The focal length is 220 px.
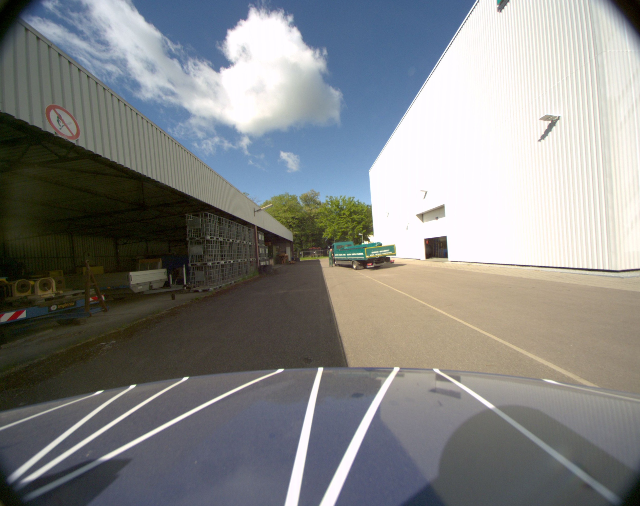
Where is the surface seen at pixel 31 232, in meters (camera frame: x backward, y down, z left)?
(-14.90, -1.55, 19.23)

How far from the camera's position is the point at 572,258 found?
854cm

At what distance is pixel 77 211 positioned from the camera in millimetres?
12593

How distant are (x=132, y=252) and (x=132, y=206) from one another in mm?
12794

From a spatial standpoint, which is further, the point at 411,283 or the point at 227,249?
the point at 227,249

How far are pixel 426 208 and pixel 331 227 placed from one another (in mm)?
35362

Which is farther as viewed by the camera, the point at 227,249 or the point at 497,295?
the point at 227,249

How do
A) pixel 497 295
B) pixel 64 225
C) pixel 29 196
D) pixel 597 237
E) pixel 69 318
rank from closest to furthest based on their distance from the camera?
pixel 69 318
pixel 497 295
pixel 597 237
pixel 29 196
pixel 64 225

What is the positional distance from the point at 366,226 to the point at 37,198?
1938 inches

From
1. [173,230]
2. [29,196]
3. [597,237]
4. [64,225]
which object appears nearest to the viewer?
[597,237]

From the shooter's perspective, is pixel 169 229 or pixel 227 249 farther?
pixel 169 229

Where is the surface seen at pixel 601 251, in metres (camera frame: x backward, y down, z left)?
(-7.65, -0.14, -9.52)

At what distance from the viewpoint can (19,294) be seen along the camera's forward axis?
188 inches

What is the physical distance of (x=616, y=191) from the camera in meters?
7.18

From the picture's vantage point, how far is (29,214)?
12099 millimetres

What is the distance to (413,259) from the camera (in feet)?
75.8

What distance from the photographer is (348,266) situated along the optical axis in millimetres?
23828

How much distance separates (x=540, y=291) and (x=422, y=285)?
3.60 meters

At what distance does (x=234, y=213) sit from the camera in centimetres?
1299

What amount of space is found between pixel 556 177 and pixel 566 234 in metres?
2.27

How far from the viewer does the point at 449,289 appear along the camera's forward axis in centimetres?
833

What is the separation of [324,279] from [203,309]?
7.49 meters

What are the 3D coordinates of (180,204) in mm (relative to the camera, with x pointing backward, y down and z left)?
(-13727, -3078, 8583)
